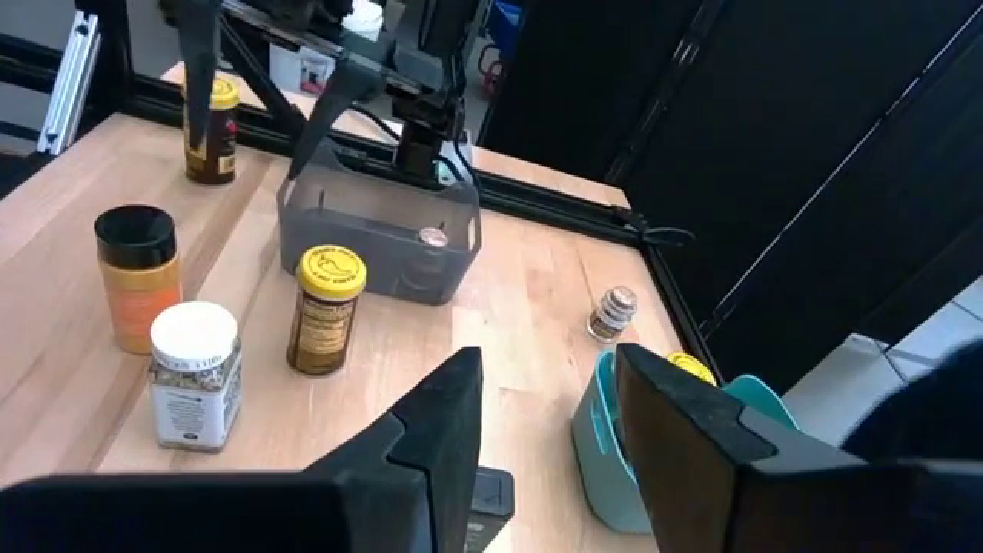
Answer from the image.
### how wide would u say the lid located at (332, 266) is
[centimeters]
4.7 centimeters

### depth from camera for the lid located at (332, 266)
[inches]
14.4 inches

